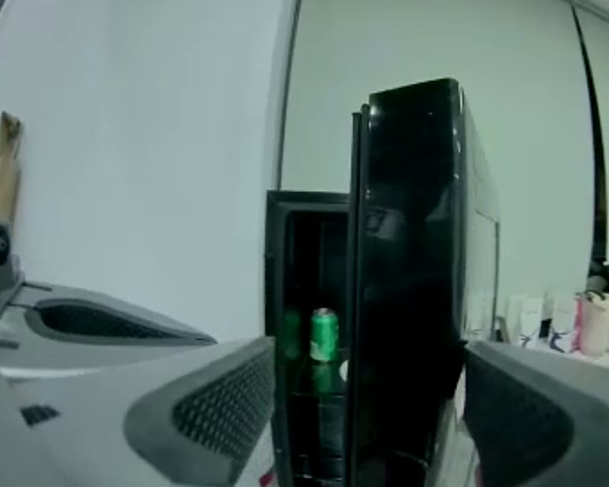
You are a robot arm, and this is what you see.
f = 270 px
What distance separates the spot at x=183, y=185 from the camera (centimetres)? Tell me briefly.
Maybe 106.2 centimetres.
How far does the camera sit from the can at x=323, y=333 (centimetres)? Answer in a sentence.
That's 65.4 centimetres.
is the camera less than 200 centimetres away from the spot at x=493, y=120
yes
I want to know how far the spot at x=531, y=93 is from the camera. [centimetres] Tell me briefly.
Close to 101.5 centimetres.
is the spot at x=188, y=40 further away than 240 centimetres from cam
no
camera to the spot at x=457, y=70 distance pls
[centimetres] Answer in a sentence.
The camera is 105.5 centimetres from the spot at x=457, y=70.
